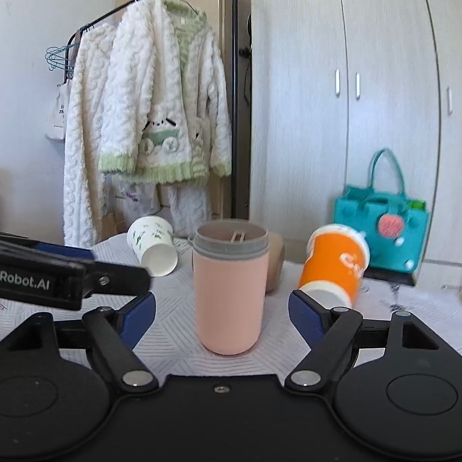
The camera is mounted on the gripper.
> To drag the pale wooden wardrobe at (368,60) away from the pink cup at (231,249), should I pull it leftward in the picture?
no
> Compared with panning right, does panning the camera left carry less or more chance of the pale wooden wardrobe at (368,60) blocking the middle of the view?
less
> I want a half-size crop that includes the orange cup at (336,263). Which half do I discard, left or right?
left
> Suppose the orange cup at (336,263) were placed in the pale wooden wardrobe at (368,60)'s spot. Would it appear larger in the camera image than it does now?
no
> If someone wrongly assumed the pale wooden wardrobe at (368,60) and the orange cup at (336,263) were equally far from the camera, would they underestimate or overestimate how big the pale wooden wardrobe at (368,60) is compared with the orange cup at (336,263)?
underestimate
> Which side of the photo, bottom or top, should a crop start from so that the pink cup at (231,249) disappears before the pale wooden wardrobe at (368,60)?
bottom
